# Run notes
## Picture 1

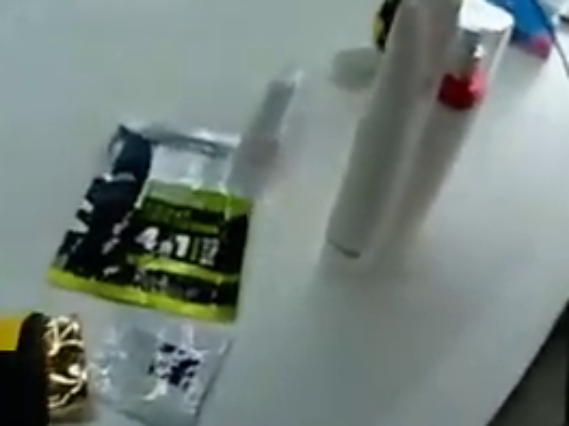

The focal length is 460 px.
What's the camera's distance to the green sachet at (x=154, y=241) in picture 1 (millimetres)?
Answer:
281 millimeters.
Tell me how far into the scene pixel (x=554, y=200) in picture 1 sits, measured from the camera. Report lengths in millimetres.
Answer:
358 millimeters.
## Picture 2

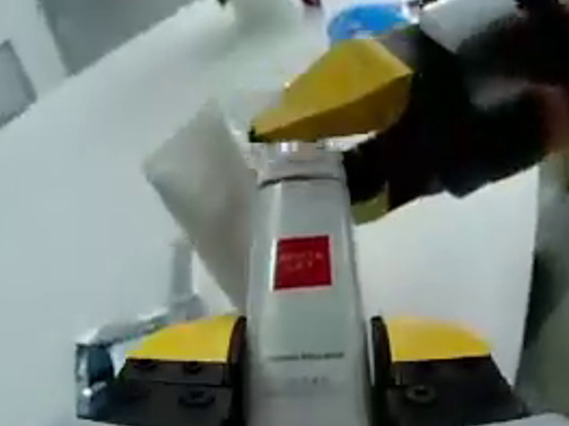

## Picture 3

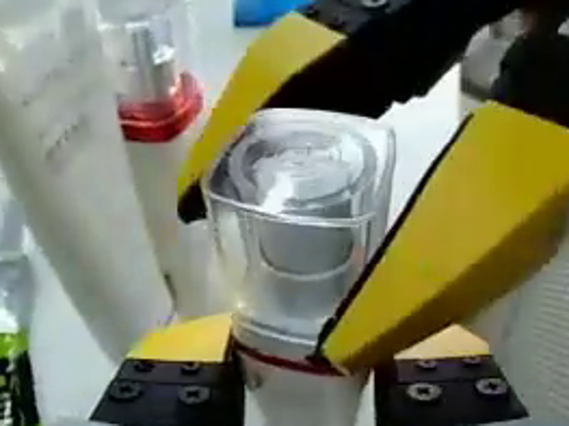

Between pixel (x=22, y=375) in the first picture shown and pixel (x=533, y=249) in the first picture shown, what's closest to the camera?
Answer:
Pixel (x=22, y=375) in the first picture shown.
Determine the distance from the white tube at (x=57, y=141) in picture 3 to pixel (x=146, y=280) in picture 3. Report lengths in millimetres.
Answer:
75 millimeters.
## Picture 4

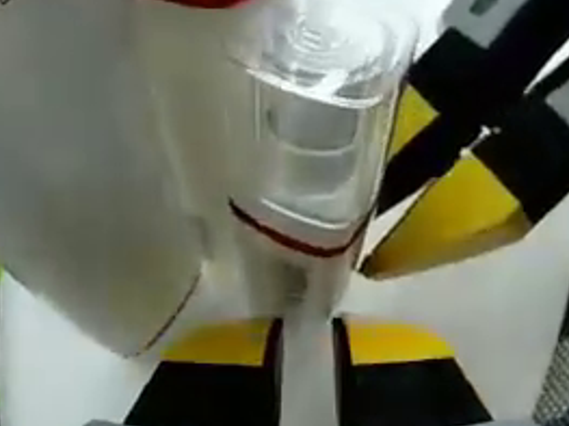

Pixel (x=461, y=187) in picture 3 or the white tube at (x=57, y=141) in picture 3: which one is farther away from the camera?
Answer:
The white tube at (x=57, y=141) in picture 3.
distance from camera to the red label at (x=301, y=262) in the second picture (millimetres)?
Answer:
111 millimeters.
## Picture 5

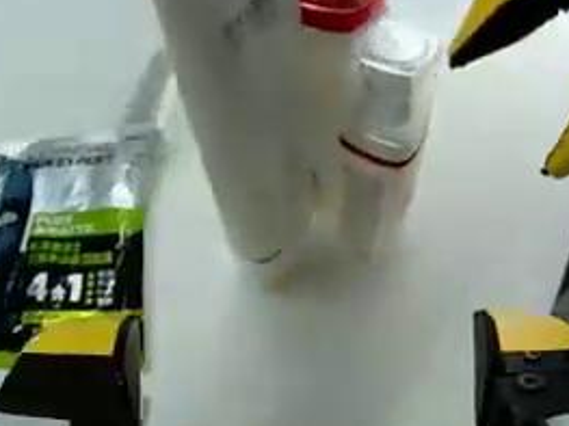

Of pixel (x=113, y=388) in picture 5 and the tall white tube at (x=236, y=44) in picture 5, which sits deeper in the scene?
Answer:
The tall white tube at (x=236, y=44) in picture 5.
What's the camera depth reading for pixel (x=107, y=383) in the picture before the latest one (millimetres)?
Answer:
148 millimeters.
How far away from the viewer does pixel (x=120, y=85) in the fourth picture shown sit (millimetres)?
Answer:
72 millimeters.
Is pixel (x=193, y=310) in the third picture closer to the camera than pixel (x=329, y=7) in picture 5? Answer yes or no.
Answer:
No.
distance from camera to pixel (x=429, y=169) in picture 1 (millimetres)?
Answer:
251 millimeters.
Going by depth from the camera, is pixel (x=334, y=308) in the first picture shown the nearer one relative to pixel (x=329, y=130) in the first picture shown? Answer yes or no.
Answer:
Yes.
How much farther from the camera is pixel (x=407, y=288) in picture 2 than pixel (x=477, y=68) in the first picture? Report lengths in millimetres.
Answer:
106 millimeters.
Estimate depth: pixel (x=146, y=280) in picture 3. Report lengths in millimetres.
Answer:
177 millimeters.
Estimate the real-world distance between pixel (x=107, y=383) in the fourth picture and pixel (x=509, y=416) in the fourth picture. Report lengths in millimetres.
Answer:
144 millimeters.
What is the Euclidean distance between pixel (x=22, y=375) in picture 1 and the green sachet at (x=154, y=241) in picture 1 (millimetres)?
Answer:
203 millimeters.
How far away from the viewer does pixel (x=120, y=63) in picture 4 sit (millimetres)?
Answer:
69 millimeters.
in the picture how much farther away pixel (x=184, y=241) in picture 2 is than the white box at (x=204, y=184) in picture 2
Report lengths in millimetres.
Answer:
197 millimeters.
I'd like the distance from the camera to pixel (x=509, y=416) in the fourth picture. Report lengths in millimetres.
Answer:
144 millimeters.
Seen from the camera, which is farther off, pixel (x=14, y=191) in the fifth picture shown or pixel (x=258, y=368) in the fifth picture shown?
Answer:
Pixel (x=14, y=191) in the fifth picture shown.
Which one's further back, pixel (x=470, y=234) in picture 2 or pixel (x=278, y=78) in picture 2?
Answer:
Pixel (x=278, y=78) in picture 2.
